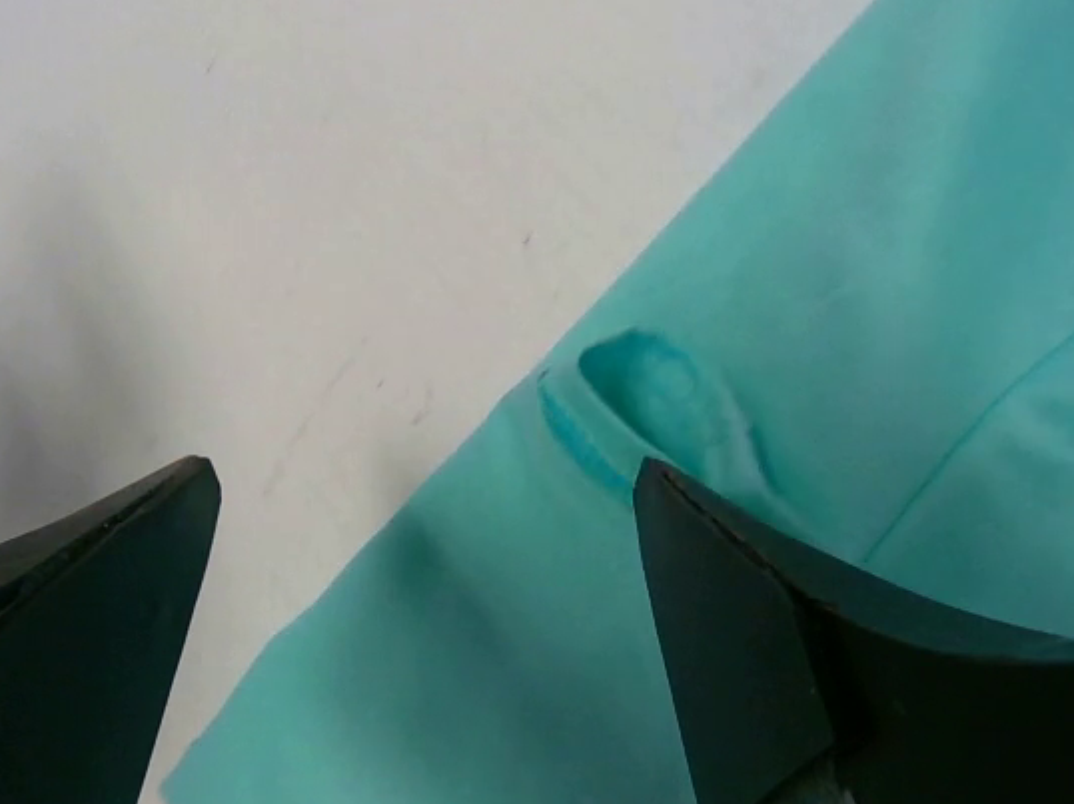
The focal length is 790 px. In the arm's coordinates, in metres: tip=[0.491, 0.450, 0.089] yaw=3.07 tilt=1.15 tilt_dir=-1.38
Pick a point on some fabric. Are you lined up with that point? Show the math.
Fabric: pixel (853, 344)
Going straight down, the gripper lands at: (540, 493)
Offset right in the image ≈ 0.072 m
Offset up in the image ≈ 0.029 m
Image right, in the arm's axes = (cos(yaw), sin(yaw)) = (cos(3.07), sin(3.07)) = (-0.997, 0.072)
Image up, in the arm's axes = (-sin(yaw), cos(yaw)) = (-0.072, -0.997)
Move = offset right × image right + offset up × image up = 0.072 × (-0.997, 0.072) + 0.029 × (-0.072, -0.997) = (-0.074, -0.024) m
New position = tip + move = (0.491, 0.450) + (-0.074, -0.024) = (0.417, 0.426) m
Length of the move = √((-0.074)² + (-0.024)²) = 0.078 m
Lined up (within 0.02 m)? 0.078 ≥ 0.02, so no
